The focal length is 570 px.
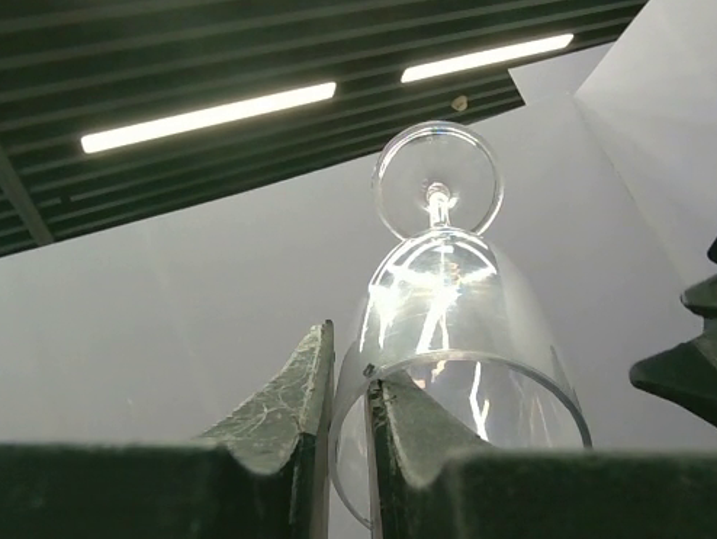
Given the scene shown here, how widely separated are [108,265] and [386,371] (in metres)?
0.753

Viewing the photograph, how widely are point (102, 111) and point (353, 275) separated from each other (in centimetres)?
190.4

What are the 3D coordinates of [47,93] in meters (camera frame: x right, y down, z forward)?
(-1.165, -0.657, 2.116)

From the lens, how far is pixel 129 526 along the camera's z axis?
0.031 m

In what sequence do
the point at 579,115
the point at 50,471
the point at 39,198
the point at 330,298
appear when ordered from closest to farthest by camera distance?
the point at 50,471 < the point at 330,298 < the point at 579,115 < the point at 39,198

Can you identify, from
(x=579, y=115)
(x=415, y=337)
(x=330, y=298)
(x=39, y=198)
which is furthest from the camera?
(x=39, y=198)

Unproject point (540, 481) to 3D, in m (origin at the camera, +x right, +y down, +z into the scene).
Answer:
(0.011, 0.012, 0.033)

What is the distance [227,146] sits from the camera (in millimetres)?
2915

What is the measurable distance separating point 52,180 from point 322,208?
213.6 centimetres

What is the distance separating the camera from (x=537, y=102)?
106.3 centimetres

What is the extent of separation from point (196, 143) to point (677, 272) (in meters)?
2.338

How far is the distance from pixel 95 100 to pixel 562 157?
6.321 feet

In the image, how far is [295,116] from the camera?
296.2 centimetres

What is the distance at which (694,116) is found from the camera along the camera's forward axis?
86.0 cm

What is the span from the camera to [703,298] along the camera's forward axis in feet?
0.864

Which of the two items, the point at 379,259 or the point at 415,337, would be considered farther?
the point at 379,259

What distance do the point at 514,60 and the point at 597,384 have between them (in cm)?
287.3

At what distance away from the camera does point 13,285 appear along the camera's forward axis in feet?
2.420

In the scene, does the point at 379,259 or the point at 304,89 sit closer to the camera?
the point at 379,259

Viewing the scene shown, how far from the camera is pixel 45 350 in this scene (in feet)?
2.356

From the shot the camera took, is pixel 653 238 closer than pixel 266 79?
Yes

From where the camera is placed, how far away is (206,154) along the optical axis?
289.9 cm

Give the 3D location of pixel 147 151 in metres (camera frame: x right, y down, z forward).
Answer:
(-0.992, -0.552, 2.671)
